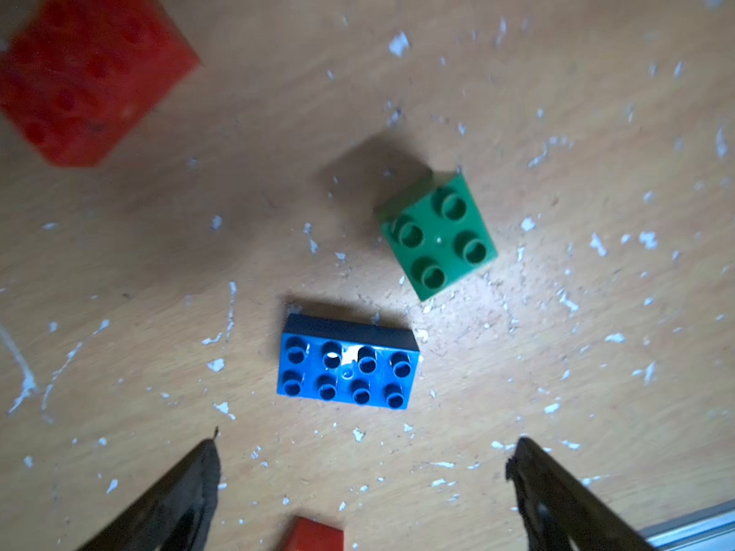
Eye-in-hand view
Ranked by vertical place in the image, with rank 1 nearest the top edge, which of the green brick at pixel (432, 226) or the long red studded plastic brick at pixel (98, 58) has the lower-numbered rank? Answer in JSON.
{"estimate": "the long red studded plastic brick"}
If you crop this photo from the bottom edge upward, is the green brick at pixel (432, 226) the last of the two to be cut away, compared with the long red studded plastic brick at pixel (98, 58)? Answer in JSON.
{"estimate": "no"}
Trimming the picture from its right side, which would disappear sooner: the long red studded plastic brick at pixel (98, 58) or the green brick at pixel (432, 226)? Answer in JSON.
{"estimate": "the green brick"}
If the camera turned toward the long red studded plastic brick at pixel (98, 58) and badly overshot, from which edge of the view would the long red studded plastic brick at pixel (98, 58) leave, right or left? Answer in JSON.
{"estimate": "right"}
